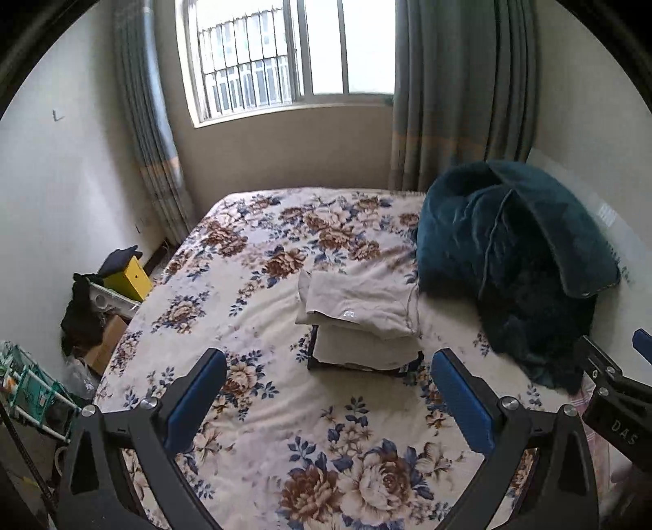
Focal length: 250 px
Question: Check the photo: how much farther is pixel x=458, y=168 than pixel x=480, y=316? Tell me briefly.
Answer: It's 4.7 inches deeper.

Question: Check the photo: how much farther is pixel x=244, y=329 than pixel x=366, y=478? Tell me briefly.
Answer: It's 8.6 inches deeper.

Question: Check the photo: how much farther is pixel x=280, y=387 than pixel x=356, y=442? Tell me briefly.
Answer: It's 3.0 inches deeper.

